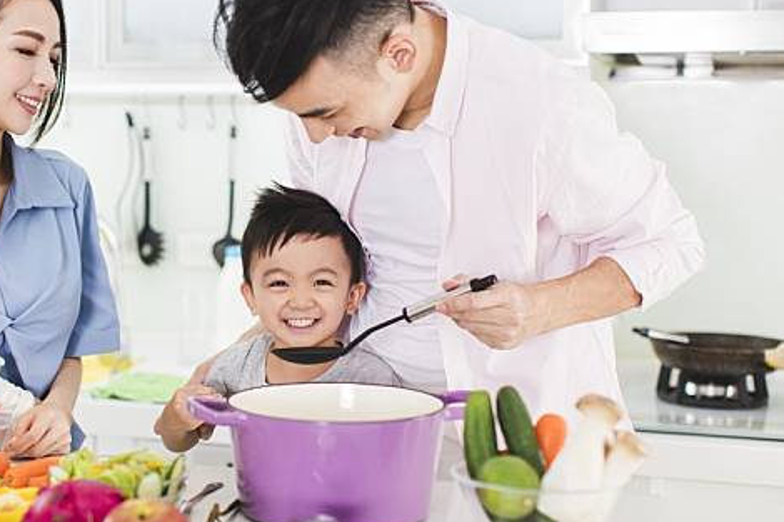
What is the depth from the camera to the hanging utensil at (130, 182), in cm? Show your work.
Opposite edges: (129, 109), (125, 250)
Physical span across the line of sight: about 35.9 cm
Span in pixels = sqrt((129 - 125)^2 + (250 - 109)^2) = 141 px
Focal length: about 1280 px
Depth = focal length * physical span / span in pixels = 1280 * 35.9 / 141 = 325.9 cm
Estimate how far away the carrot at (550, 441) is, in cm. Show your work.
Opposite edges: (541, 416), (552, 463)
Physical span across the line of sight: about 4.1 cm
Span in pixels = sqrt((552 - 541)^2 + (463 - 416)^2) = 48 px
Depth = focal length * physical span / span in pixels = 1280 * 4.1 / 48 = 109.3 cm
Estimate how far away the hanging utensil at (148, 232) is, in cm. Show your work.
Opposite edges: (150, 128), (150, 266)
Physical span across the line of sight: about 35.0 cm
Span in pixels = 266 - 128 = 138 px
Depth = focal length * physical span / span in pixels = 1280 * 35.0 / 138 = 324.6 cm
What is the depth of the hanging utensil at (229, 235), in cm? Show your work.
Opposite edges: (237, 127), (218, 265)
Physical span across the line of sight: about 34.8 cm
Span in pixels = sqrt((237 - 218)^2 + (265 - 127)^2) = 139 px
Depth = focal length * physical span / span in pixels = 1280 * 34.8 / 139 = 320.5 cm
